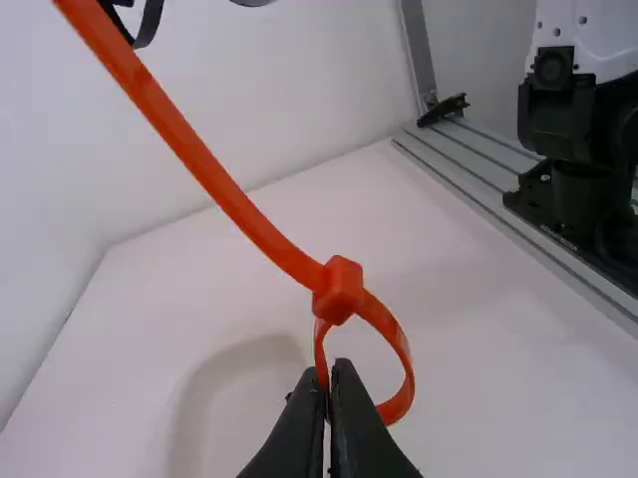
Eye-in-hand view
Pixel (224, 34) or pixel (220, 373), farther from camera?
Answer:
pixel (224, 34)
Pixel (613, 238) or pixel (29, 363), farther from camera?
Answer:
pixel (29, 363)
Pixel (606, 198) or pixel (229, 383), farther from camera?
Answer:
pixel (229, 383)
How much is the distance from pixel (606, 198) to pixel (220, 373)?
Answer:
about 409 mm
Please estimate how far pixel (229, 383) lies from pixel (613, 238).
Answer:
about 398 mm
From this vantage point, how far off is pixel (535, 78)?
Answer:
about 307 mm
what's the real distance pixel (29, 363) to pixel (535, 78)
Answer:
about 732 mm
